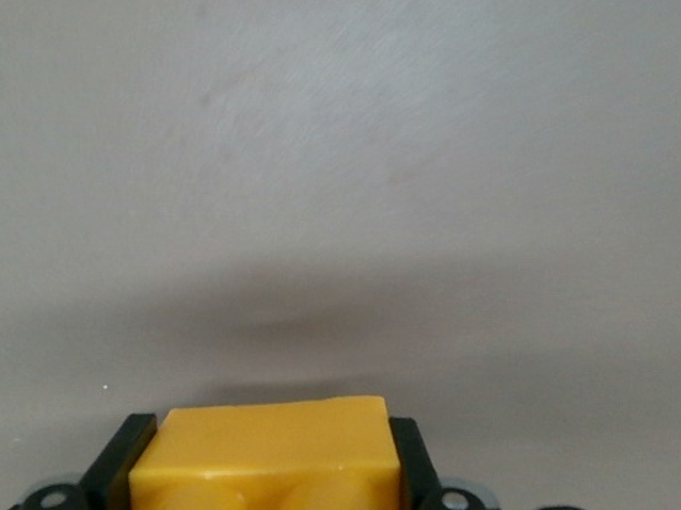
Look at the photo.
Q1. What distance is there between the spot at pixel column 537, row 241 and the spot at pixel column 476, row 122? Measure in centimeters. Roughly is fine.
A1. ~5 cm

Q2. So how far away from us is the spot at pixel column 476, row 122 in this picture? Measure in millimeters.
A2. About 206 mm from the camera.

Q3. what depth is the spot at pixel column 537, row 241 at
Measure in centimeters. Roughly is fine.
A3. Somewhere near 21 cm.

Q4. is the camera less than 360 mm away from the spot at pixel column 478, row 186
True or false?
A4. True

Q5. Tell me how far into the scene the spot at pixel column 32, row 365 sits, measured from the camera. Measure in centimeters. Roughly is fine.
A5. Close to 21 cm.

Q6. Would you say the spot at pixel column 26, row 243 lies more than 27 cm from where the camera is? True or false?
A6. False

